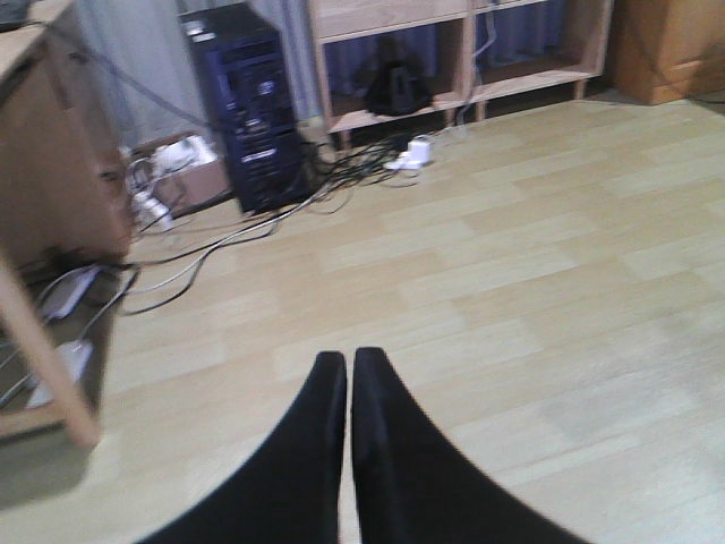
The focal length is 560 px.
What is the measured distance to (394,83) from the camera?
2.225m

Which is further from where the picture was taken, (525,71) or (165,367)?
(525,71)

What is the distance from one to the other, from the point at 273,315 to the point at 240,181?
0.576m

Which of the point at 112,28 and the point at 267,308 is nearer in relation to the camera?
the point at 267,308

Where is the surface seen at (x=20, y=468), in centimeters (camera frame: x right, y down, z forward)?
(-70.8, 47.2, 121.6)

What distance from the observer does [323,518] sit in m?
0.063

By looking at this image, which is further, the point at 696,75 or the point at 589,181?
the point at 696,75

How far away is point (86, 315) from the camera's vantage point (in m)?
1.625

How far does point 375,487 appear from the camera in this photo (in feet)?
0.240

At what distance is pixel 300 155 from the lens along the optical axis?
1925mm

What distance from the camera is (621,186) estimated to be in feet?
6.018

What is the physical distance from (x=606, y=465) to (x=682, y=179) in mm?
1152

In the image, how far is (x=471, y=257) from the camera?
1.625 meters

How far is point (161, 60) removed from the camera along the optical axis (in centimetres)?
226.4

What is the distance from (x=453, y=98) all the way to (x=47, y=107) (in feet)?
4.912

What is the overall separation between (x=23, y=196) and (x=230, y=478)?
188.3cm

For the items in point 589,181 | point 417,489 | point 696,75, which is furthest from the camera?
point 696,75

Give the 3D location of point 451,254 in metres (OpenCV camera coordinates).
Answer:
(0.301, 0.015, 1.653)

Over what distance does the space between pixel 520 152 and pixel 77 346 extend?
1.619 metres

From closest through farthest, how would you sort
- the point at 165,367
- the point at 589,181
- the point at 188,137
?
the point at 165,367, the point at 589,181, the point at 188,137

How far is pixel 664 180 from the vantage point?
5.991 feet

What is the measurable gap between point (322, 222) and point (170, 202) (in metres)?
0.570

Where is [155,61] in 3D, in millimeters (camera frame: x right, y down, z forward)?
(-777, -755, 2260)
